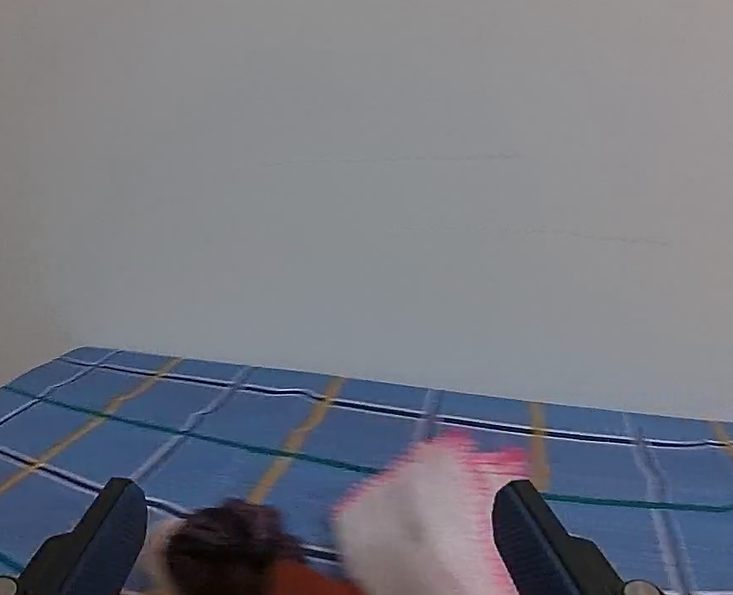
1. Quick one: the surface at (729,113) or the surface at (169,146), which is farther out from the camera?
The surface at (169,146).
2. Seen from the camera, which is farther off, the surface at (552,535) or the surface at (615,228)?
I'd go with the surface at (615,228).
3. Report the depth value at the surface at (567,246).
Approximately 35.1 centimeters.
